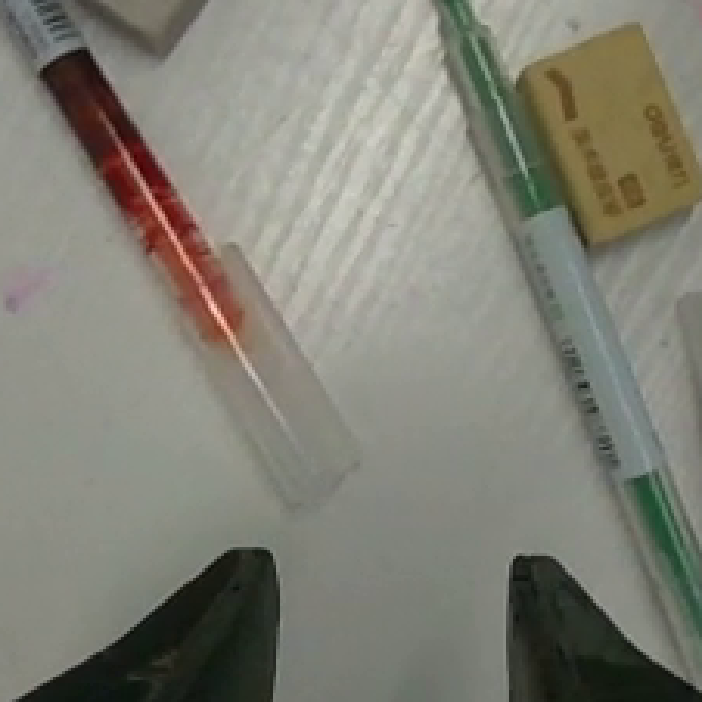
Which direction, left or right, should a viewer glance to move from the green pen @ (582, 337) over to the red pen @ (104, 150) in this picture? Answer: Left
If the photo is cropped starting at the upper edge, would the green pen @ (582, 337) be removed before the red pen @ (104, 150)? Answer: No
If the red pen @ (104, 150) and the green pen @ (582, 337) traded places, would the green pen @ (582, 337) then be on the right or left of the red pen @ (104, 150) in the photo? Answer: Left
